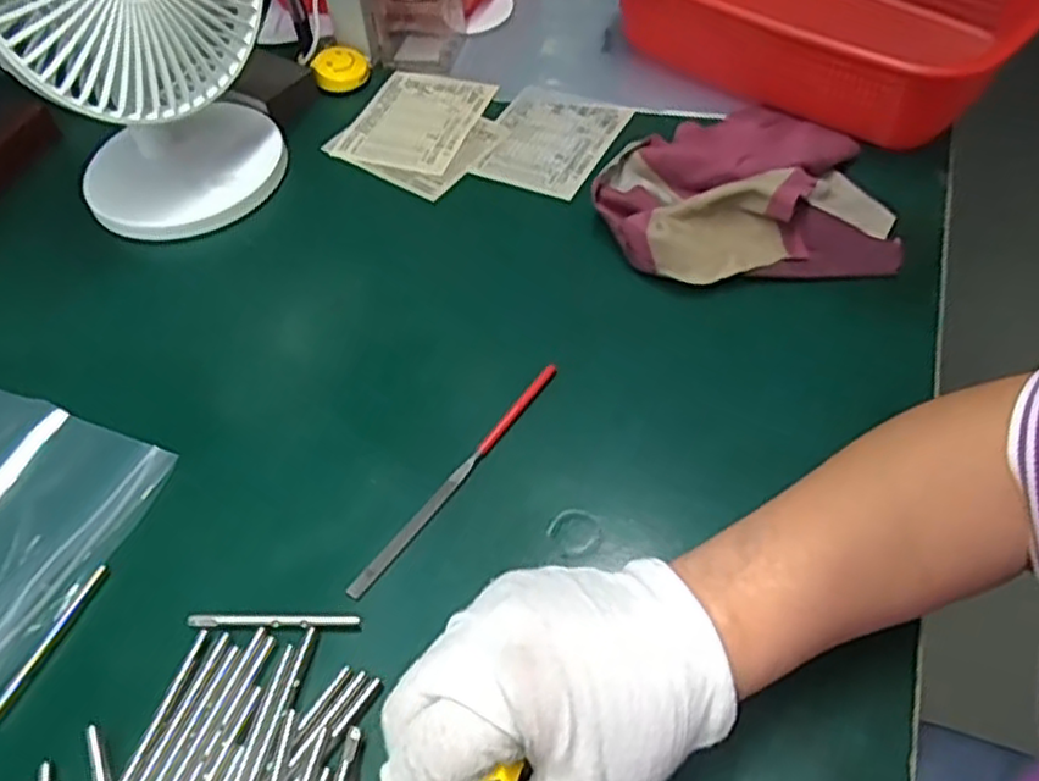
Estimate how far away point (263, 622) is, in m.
0.366
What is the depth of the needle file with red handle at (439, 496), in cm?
41.1
